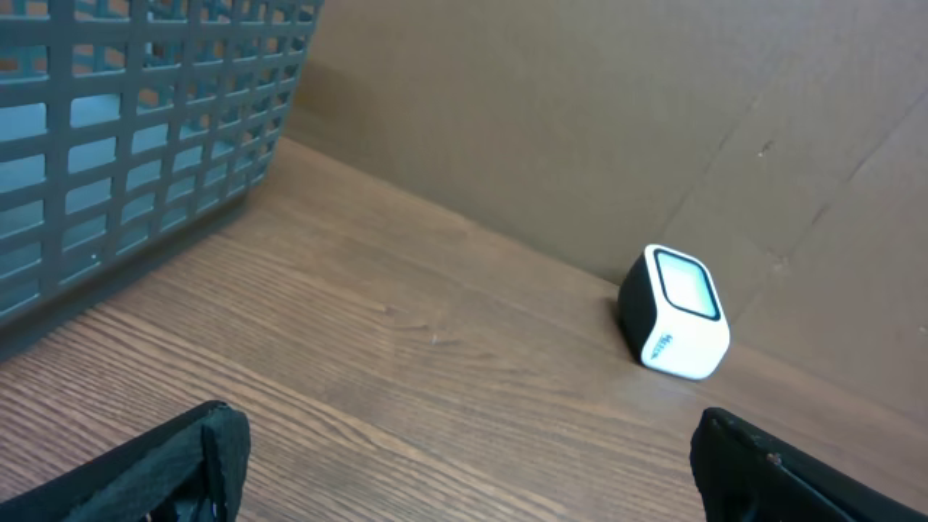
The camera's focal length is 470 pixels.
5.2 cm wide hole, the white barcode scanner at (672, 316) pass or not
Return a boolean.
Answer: false
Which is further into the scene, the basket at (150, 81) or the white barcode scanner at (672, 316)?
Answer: The white barcode scanner, it's more distant.
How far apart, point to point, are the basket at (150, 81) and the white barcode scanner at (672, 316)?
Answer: Around 45.2 cm, point to point.
